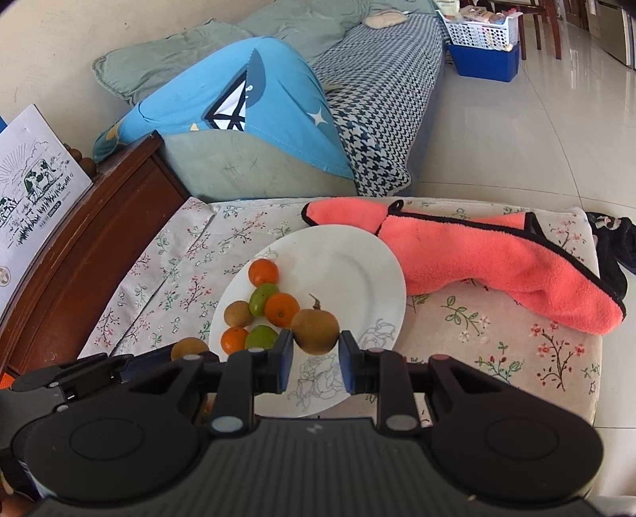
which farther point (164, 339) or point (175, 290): point (175, 290)
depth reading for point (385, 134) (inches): 21
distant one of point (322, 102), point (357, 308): point (322, 102)
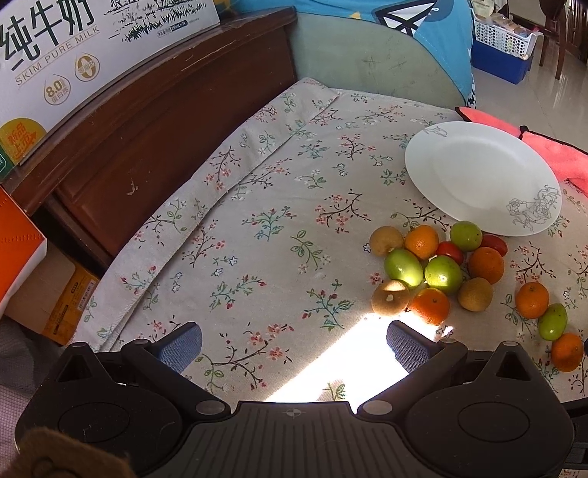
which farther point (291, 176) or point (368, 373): point (291, 176)
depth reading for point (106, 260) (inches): 10
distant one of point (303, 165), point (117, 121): point (303, 165)
